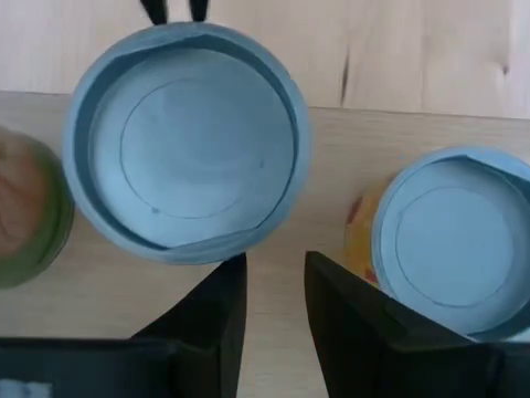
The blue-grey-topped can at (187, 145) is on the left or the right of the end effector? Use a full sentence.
Relative to the gripper, the blue-grey-topped can at (187, 145) is on the left.
